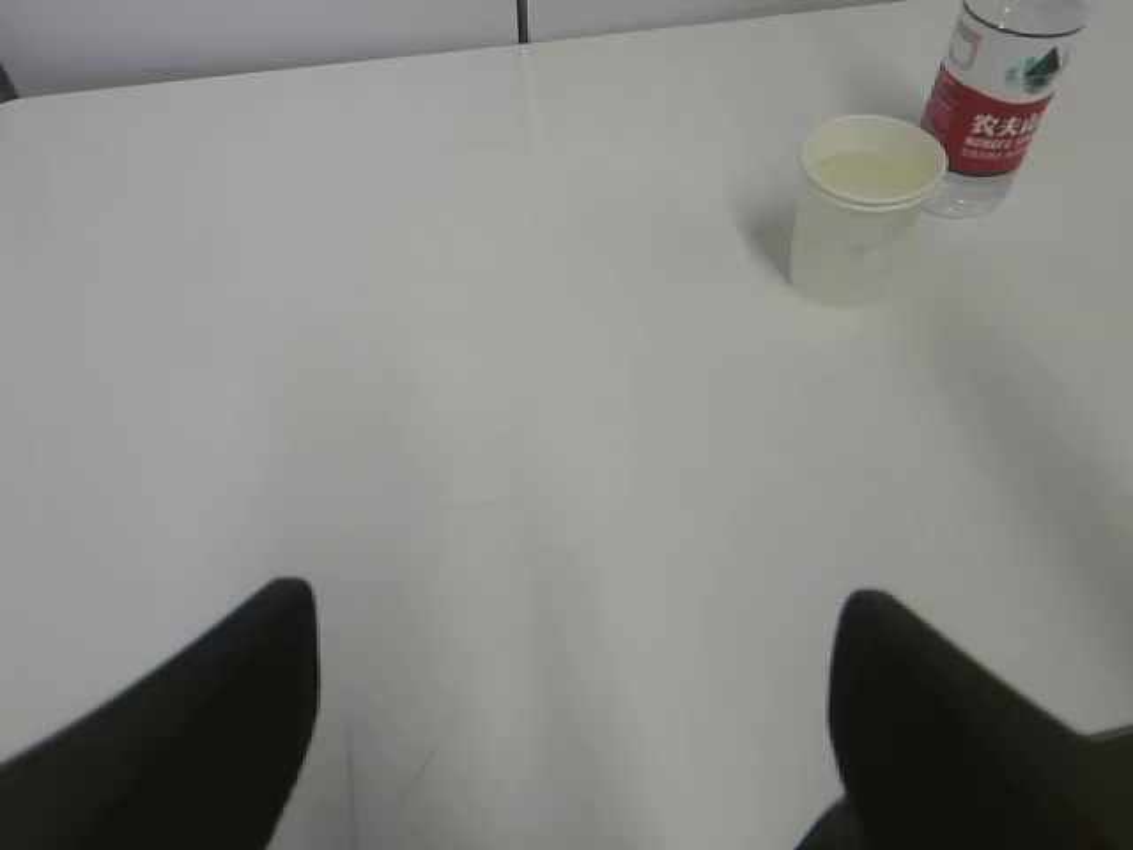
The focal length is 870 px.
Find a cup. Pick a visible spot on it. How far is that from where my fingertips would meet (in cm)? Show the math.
Where the fingertips would meet: pixel (582, 625), depth ≈ 12.0 cm
Cup: pixel (864, 209), depth ≈ 41.2 cm
Forward = object depth - fingertip depth = 41.2 - 12.0 = 29.2 cm
Right of the fingertips ≈ 13.8 cm
Down from the fingertips ≈ -11.9 cm
Distance = sqrt(forward^2 + right^2 + down^2) = sqrt(29.2^2 + 13.8^2 + (-11.9)^2) = 34.4 cm
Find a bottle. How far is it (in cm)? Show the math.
Location: (995, 98)
Edges: (935, 81), (1042, 119)
Span in pixels = sqrt((1042 - 935)^2 + (119 - 81)^2) = 114 px
Physical span ≈ 5.7 cm
Distance from the camera = focal length * physical span / span in pixels = 870 * 5.7 / 114 = 43.5 cm
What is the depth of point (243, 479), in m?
0.418
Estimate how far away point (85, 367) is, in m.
0.469
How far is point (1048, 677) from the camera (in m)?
0.342
